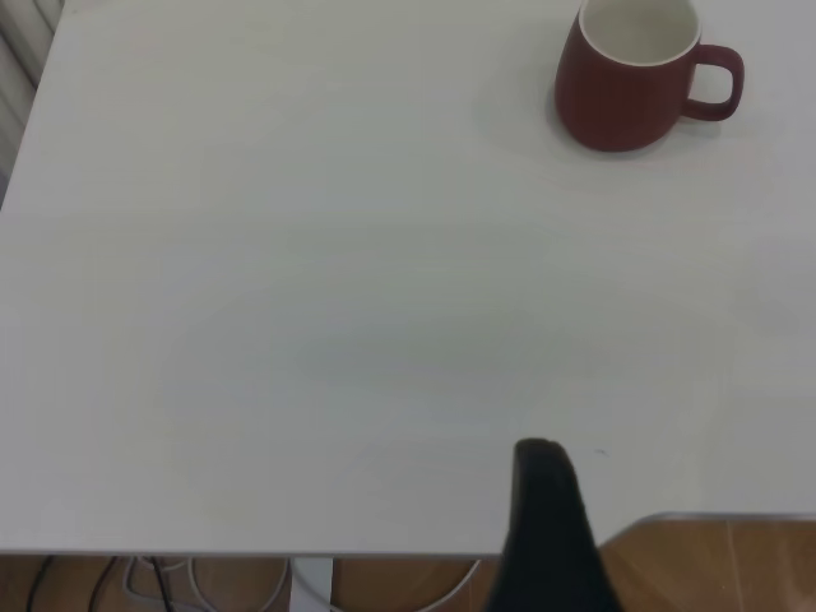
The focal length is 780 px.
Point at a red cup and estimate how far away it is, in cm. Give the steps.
Pixel: (633, 51)
Edges: (557, 75), (742, 75)
Size in pixels = 742 - 557 = 185 px
Real size: about 13.5 cm
Distance from the camera = focal length * real size / size in pixels = 780 * 13.5 / 185 = 56.9 cm
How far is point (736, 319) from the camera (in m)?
0.52
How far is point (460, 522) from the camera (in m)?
0.47
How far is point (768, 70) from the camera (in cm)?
60.3
